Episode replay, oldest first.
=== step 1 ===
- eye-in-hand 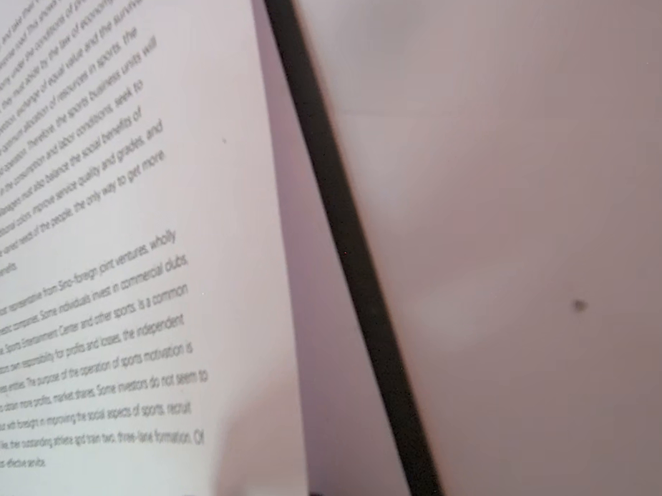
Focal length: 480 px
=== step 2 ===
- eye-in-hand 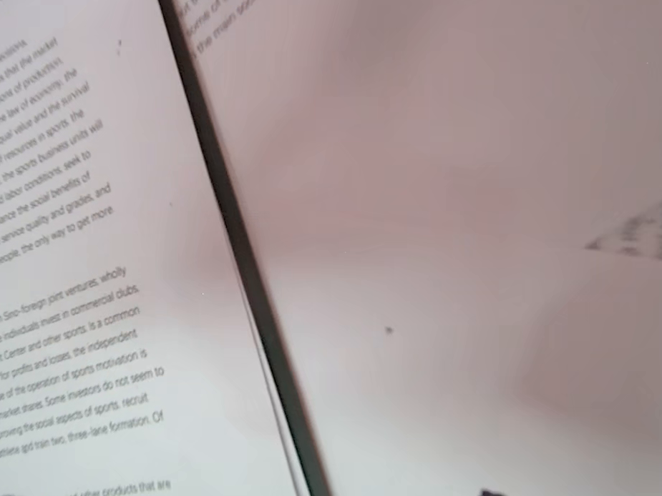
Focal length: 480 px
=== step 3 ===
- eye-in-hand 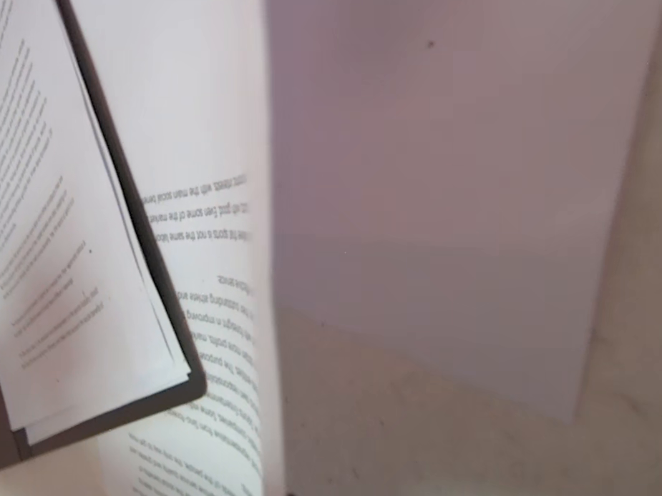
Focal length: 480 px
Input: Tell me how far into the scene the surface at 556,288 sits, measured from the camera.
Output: approx. 9.0 cm
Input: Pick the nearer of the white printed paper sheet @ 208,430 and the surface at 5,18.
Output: the white printed paper sheet @ 208,430
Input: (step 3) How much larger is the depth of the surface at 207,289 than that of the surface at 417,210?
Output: approx. 4.7 cm
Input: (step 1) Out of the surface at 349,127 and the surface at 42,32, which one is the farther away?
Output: the surface at 42,32
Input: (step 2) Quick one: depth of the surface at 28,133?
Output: approx. 15.9 cm
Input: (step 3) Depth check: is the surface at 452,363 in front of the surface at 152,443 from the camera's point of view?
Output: yes
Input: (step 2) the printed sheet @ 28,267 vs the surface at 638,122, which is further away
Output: the printed sheet @ 28,267
